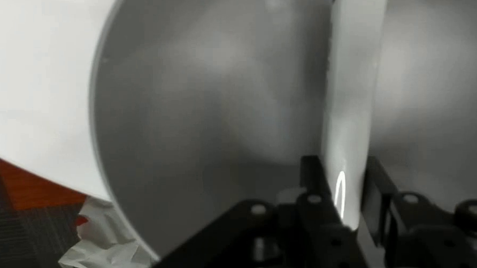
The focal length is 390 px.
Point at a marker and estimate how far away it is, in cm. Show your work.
Position in the image: (355, 63)
Edge pixels: (327, 85), (372, 91)
Apparent span = √((372 - 327)² + (91 - 85)²) = 45 px
Actual span ≈ 1.7 cm
Depth = focal length × actual span / apparent span = 390 × 1.7 / 45 = 14.7 cm
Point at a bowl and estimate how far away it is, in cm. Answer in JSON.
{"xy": [178, 111], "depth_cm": 17.3}
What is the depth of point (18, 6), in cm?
18.4
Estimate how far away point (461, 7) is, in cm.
16.8
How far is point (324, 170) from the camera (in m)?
0.158
